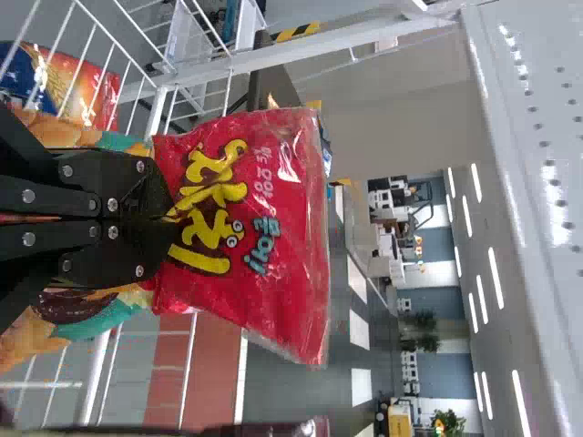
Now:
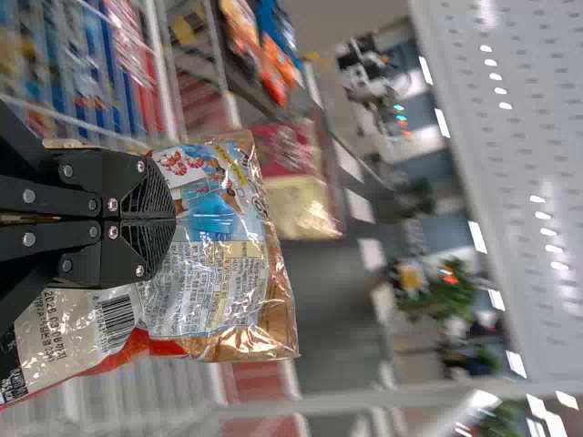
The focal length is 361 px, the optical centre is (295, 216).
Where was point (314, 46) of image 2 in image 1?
[348, 170]
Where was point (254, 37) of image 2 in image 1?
hidden
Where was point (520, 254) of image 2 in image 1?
out of view
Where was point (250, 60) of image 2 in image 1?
hidden
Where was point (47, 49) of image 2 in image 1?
out of view
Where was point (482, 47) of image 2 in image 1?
out of view
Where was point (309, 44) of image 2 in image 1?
[343, 167]
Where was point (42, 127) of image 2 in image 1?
out of view
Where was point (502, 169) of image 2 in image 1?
out of view
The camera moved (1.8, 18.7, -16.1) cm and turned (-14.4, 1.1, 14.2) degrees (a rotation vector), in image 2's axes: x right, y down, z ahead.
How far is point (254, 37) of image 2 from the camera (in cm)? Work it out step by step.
Same point in image 1: hidden, so can't triangulate
Depth: about 136.9 cm
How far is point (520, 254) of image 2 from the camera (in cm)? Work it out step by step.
Same point in image 1: out of view, so can't triangulate
Depth: about 33.6 cm
